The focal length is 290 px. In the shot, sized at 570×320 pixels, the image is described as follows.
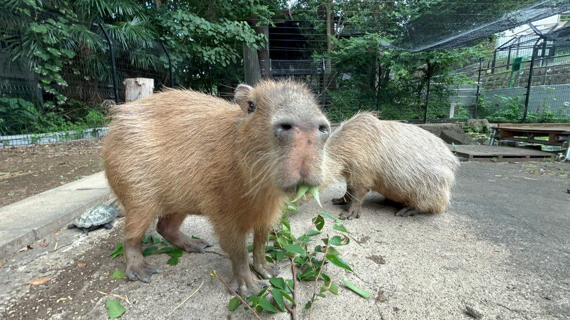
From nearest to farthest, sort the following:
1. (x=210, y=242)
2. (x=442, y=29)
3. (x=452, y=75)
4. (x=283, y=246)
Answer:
(x=283, y=246) → (x=210, y=242) → (x=442, y=29) → (x=452, y=75)

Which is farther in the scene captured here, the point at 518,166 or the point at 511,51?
the point at 511,51

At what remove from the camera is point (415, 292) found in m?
1.72

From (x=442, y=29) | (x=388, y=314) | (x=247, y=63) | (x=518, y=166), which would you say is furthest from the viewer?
(x=247, y=63)

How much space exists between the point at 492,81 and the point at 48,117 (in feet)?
55.6

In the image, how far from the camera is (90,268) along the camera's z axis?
203cm

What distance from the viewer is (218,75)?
10.4m

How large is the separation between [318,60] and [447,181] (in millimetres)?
7931

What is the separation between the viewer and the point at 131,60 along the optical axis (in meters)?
7.37

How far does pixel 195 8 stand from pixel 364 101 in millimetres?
6334

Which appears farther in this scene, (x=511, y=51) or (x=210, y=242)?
(x=511, y=51)

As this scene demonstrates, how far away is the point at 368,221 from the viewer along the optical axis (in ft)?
9.23

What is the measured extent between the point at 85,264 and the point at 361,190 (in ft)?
7.91

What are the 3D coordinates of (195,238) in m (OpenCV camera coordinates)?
(-0.76, 0.66, 2.43)

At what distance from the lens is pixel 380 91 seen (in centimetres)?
1017

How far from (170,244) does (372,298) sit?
5.40 ft

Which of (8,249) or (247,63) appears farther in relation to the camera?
(247,63)

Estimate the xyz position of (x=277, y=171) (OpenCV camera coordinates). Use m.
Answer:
(-0.03, 0.05, 1.21)

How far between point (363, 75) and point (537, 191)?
734cm

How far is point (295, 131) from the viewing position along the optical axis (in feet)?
4.02

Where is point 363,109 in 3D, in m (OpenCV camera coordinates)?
(2.82, -1.83, 10.33)

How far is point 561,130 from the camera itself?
559 cm

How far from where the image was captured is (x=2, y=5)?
19.2 ft
